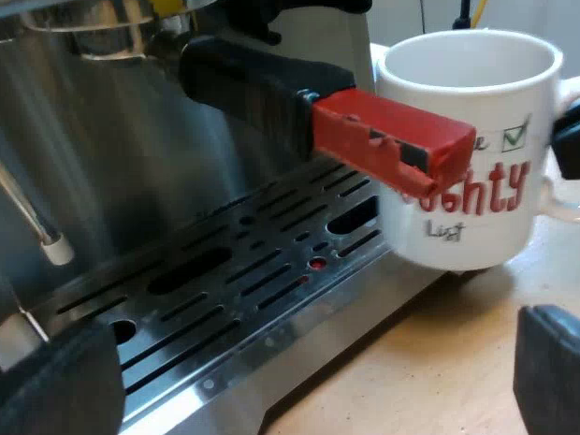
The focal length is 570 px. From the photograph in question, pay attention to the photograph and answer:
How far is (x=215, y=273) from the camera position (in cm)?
33.2

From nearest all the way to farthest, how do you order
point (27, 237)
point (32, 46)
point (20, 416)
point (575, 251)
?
1. point (20, 416)
2. point (32, 46)
3. point (27, 237)
4. point (575, 251)

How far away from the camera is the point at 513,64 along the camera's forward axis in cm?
30.6

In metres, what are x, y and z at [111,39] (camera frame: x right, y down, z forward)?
(-0.072, -0.072, 0.235)

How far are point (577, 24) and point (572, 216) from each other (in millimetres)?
1265

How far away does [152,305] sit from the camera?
313 mm

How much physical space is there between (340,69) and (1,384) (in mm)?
134

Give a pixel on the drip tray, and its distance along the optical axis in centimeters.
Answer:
[247,272], 33.0 centimeters

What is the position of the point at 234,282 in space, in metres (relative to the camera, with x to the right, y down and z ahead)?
(-0.032, 0.037, 0.324)

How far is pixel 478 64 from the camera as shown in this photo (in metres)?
0.317

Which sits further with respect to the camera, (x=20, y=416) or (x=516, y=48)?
(x=516, y=48)

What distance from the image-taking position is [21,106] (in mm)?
283

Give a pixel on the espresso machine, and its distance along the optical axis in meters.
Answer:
(107, 132), 0.316 meters

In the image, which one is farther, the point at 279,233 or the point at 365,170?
the point at 279,233

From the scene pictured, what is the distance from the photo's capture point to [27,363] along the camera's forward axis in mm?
99

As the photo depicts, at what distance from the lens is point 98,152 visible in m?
0.317

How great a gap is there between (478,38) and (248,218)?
0.579ft

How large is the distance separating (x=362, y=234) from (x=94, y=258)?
161 mm

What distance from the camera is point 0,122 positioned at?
0.279 metres
